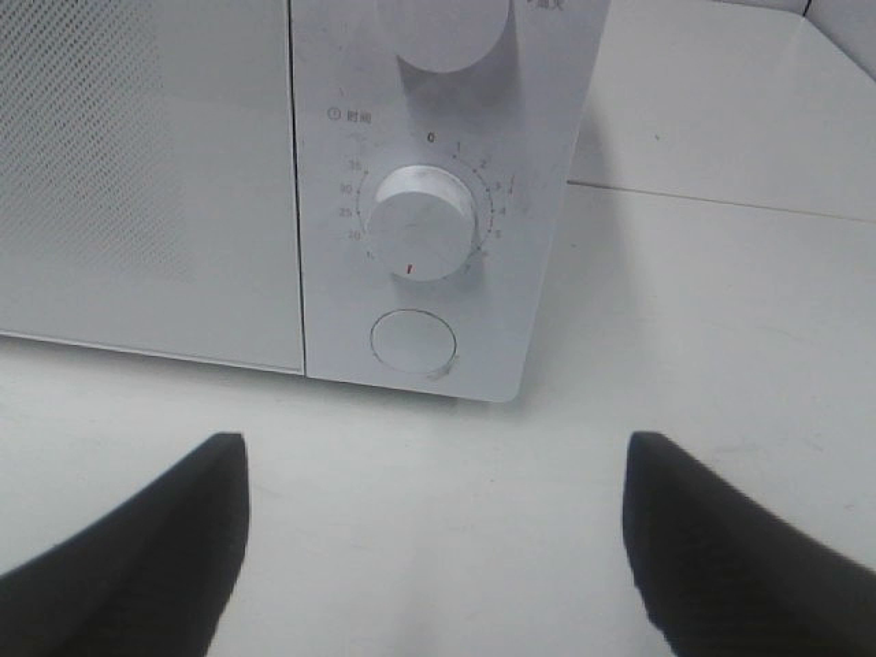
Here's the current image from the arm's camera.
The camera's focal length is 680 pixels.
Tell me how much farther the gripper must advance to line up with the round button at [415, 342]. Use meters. 0.154 meters.
